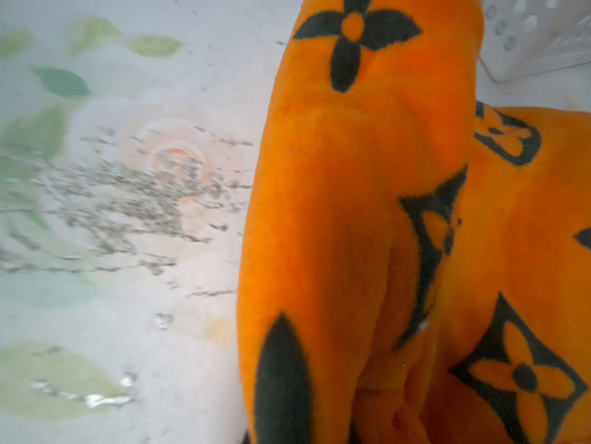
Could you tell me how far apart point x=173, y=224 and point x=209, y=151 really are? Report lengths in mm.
~44 millimetres
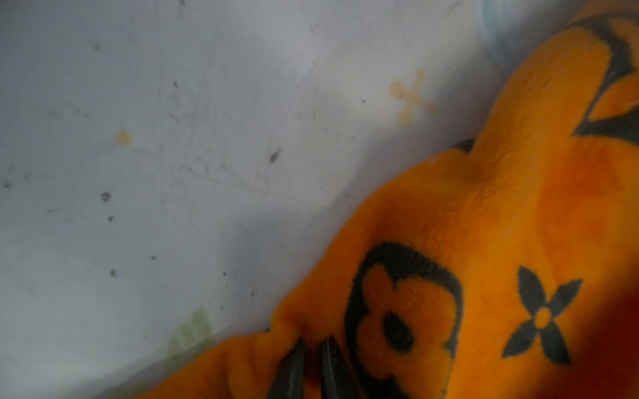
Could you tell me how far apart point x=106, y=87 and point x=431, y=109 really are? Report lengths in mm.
~120 millimetres
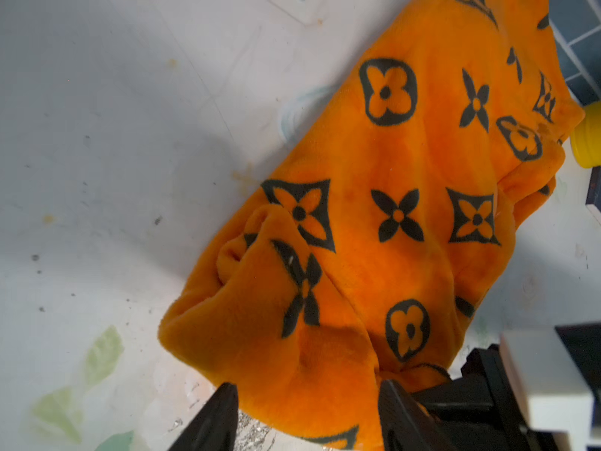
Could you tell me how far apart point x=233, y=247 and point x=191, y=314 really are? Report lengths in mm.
~44 millimetres
